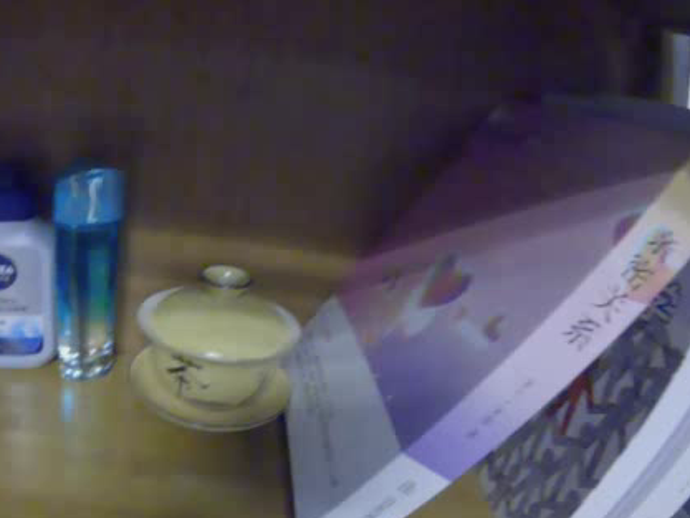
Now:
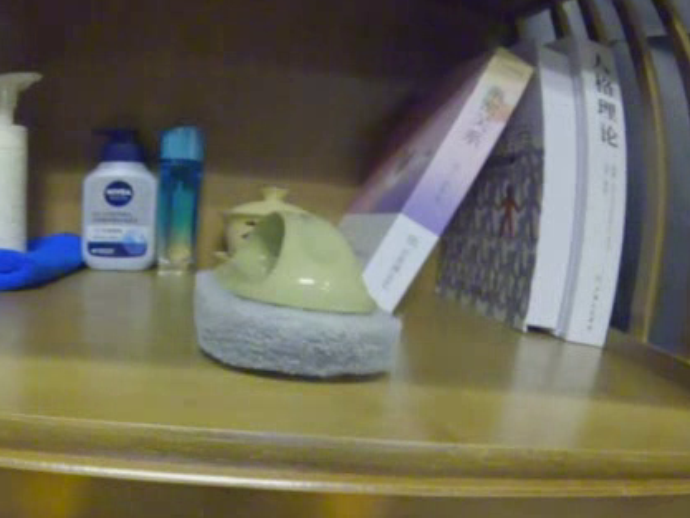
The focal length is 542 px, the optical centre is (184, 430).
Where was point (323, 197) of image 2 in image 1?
[303, 273]
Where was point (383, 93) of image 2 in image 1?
[431, 106]
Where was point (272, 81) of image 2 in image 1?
[253, 75]
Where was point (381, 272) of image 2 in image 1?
out of view
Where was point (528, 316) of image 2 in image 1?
out of view
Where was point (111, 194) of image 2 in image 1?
out of view
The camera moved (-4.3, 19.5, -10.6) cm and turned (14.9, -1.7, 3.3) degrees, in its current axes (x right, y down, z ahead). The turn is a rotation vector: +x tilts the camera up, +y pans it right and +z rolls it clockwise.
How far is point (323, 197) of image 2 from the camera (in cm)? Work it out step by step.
In image 1: (303, 273)
Lens distortion: too large to triangulate
Estimated depth ~ 41.1 cm
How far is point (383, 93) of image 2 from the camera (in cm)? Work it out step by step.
In image 1: (431, 106)
Lens distortion: too large to triangulate
Estimated depth ~ 35.9 cm
